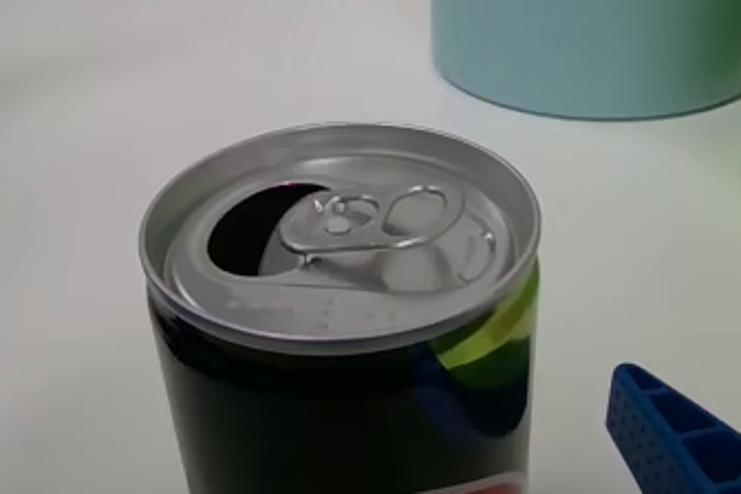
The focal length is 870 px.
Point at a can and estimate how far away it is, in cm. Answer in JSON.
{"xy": [347, 371], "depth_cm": 9.4}
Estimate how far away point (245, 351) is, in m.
0.096
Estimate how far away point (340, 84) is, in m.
0.409
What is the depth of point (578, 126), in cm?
34.7
